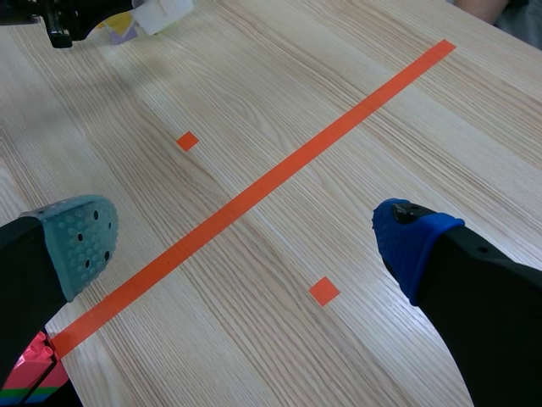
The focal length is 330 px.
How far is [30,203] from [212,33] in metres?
0.307

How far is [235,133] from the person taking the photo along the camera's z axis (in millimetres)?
373

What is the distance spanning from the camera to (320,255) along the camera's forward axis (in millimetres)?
306

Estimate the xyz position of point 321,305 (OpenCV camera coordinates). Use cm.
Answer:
(3.9, 9.0, 28.6)

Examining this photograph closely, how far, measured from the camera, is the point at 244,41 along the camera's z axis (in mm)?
438

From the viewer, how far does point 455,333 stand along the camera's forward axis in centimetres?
8.1

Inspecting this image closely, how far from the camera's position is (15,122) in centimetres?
40.3

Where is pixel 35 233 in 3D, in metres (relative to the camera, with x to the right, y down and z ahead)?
(-0.059, 0.008, 0.080)

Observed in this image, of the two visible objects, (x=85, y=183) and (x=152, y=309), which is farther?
(x=85, y=183)

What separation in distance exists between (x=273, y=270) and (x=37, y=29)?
0.504m

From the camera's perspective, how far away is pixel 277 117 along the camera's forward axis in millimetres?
379

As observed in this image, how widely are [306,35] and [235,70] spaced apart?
109 millimetres

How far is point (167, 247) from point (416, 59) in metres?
0.363

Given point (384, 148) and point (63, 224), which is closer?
point (63, 224)

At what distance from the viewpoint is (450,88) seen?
14.98 inches

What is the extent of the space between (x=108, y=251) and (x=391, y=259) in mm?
93

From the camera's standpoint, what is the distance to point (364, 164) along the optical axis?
1.128 ft

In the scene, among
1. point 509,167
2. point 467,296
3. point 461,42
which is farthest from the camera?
point 461,42

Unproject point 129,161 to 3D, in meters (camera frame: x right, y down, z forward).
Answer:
(-0.162, -0.045, 0.365)

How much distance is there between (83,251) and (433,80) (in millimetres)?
409

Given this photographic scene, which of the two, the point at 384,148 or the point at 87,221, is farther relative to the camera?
the point at 384,148

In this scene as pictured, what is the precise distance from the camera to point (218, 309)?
29.0 centimetres

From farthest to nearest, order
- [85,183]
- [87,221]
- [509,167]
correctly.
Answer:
[85,183] > [509,167] > [87,221]
